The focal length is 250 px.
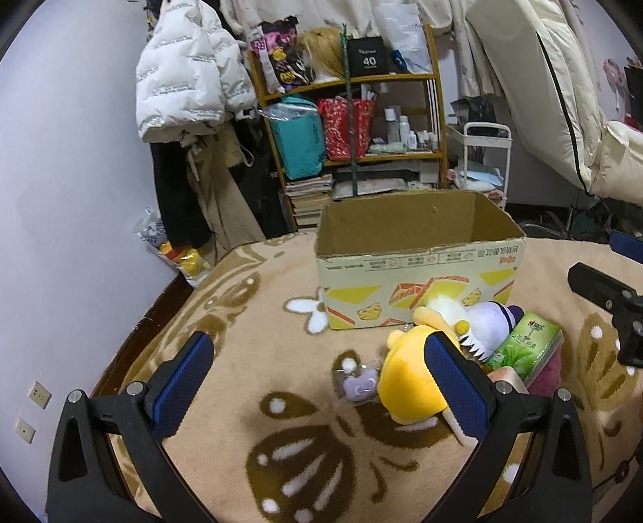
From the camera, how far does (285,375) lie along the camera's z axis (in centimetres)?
26.4

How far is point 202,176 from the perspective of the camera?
87.5 cm

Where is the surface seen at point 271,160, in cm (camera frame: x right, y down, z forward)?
(-22.7, -45.7, 106.9)

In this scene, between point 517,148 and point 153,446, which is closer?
point 153,446

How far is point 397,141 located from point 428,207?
28.71 inches

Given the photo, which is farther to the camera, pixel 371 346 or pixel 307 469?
pixel 371 346

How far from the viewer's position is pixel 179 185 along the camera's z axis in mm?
826

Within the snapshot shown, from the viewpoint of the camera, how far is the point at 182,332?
356 millimetres

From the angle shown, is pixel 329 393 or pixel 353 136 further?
pixel 353 136

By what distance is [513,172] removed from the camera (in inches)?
39.50

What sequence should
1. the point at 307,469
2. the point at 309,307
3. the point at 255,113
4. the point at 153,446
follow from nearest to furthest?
the point at 153,446 < the point at 307,469 < the point at 309,307 < the point at 255,113

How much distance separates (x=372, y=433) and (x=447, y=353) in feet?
0.561

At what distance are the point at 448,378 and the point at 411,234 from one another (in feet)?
1.041

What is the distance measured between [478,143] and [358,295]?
29.55 inches

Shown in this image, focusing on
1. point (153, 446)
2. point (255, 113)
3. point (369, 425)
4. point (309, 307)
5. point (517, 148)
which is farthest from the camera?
point (517, 148)

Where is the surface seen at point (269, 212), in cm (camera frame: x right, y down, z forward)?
(-24.5, -23.4, 116.5)

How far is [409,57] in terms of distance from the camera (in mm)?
654

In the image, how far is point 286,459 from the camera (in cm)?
18.5

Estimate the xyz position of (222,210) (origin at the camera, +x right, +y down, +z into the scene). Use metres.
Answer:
(-0.423, -0.219, 1.007)

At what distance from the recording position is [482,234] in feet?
1.067

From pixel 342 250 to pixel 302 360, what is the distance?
186mm

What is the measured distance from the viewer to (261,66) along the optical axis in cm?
73.3

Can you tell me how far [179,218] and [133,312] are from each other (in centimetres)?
49.5
